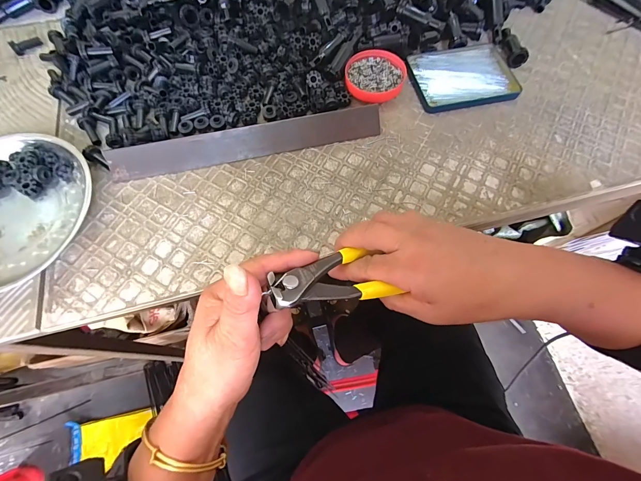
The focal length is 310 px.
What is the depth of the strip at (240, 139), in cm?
36.5
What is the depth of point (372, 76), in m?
0.401
